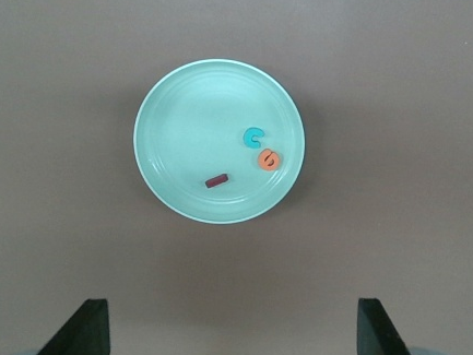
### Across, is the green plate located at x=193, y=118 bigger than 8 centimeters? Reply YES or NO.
YES

